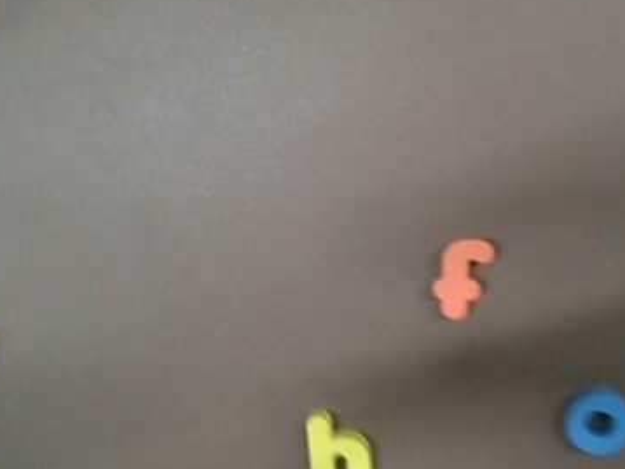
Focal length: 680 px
point (x=409, y=407) distance to camera (cm) = 26.3
camera range to point (x=109, y=124) (cm) = 27.0
point (x=332, y=339) observed depth (cm) = 26.5
point (x=91, y=147) camera range (cm) = 27.3
depth at point (x=620, y=101) (cm) = 23.2
point (x=494, y=396) depth from viewpoint (cm) = 25.6
point-to-point distance point (x=494, y=396)–point (x=82, y=70) (cm) = 20.1
